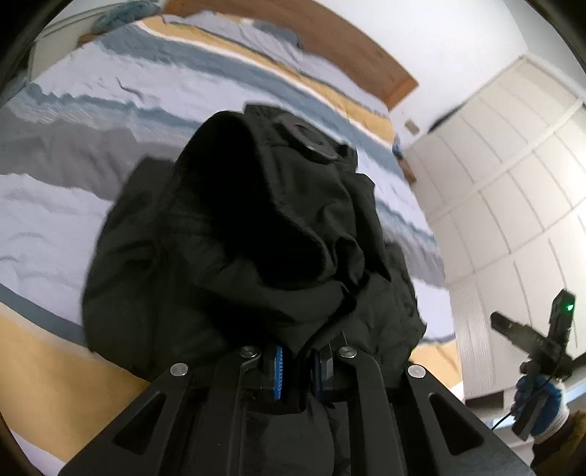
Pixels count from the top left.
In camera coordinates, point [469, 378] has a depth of 90 cm.
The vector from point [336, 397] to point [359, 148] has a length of 96 cm.
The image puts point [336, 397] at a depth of 7 cm.
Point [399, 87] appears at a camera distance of 122 cm.
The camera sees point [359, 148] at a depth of 86 cm.
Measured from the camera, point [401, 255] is 45 cm away.
